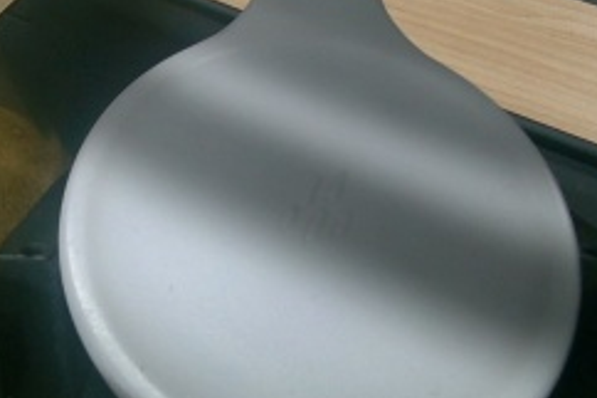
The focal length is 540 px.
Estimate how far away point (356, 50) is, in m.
0.09
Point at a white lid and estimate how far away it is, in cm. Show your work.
Pixel: (319, 250)
Endpoints: (62, 218), (568, 218)
Span in the image = 568 - 62 = 506 px
Actual span ≈ 7.1 cm
Distance = focal length * actual span / span in the image = 540 * 7.1 / 506 = 7.6 cm
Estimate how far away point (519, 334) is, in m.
0.07
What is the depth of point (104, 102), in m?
0.29
